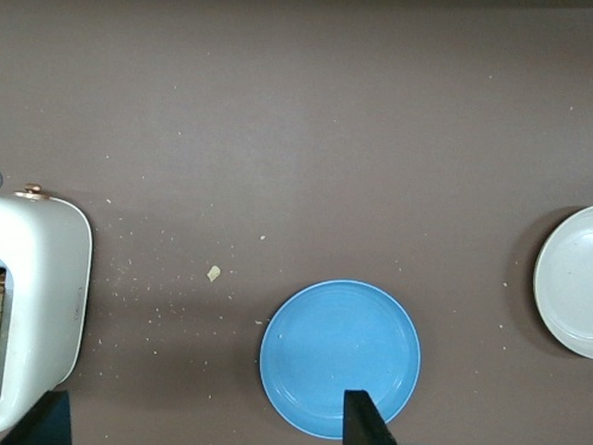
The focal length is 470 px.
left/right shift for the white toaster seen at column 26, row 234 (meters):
left: 0.18
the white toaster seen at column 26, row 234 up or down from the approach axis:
up
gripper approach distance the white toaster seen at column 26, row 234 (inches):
10
